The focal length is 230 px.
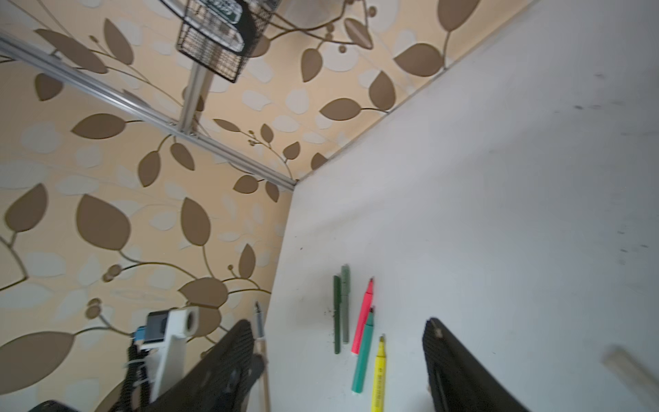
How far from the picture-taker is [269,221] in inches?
35.12

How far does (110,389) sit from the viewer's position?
1.735ft

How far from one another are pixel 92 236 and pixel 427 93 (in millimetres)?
868

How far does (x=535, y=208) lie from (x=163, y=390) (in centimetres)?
45.4

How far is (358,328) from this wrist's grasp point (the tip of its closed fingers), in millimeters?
344

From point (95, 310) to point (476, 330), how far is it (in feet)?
2.611

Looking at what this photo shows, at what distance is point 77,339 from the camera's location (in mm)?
520

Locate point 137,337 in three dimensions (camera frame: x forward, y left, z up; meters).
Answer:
(0.267, 0.232, -0.149)

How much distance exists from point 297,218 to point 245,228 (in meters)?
0.198

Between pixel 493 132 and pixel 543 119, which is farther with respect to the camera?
pixel 493 132

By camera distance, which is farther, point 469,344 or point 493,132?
point 493,132

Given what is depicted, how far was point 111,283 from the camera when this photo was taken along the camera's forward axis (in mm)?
578

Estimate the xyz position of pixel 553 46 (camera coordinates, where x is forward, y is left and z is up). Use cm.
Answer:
(32.5, -30.3, 20.3)

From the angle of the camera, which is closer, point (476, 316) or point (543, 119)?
point (476, 316)

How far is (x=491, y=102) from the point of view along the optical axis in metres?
0.368

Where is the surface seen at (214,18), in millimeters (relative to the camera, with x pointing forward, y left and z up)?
(333, 179, 246)

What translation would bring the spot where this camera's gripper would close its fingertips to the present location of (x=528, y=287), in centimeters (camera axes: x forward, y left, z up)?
(15.8, -20.8, -3.9)

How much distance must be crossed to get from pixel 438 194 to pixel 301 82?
0.417m

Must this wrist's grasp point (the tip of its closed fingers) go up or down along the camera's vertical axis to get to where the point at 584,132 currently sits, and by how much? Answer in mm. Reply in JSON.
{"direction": "up", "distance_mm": 122}

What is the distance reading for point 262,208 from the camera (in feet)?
2.917

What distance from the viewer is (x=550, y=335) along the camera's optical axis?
0.226 meters

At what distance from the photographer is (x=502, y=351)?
9.86 inches

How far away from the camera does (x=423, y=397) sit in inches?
11.60

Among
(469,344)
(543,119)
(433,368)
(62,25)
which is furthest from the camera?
(62,25)

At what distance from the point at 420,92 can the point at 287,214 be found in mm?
648

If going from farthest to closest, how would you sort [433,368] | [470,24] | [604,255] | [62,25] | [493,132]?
[62,25], [470,24], [493,132], [604,255], [433,368]

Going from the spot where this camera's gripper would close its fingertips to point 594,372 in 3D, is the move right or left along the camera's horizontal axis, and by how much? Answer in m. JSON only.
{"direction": "right", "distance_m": 0.221}
